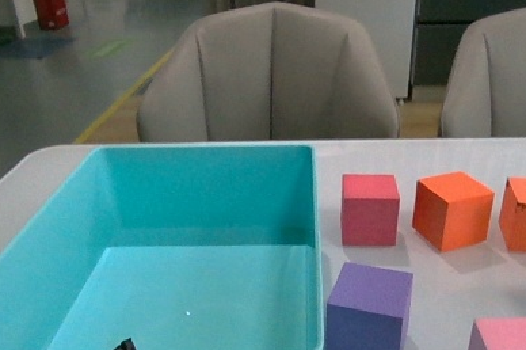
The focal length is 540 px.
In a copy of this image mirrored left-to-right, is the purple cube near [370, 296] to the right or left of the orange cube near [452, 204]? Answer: Right.
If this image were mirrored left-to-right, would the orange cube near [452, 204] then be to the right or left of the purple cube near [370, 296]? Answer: Left.
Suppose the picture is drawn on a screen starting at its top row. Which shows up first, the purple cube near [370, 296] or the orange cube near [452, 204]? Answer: The orange cube.
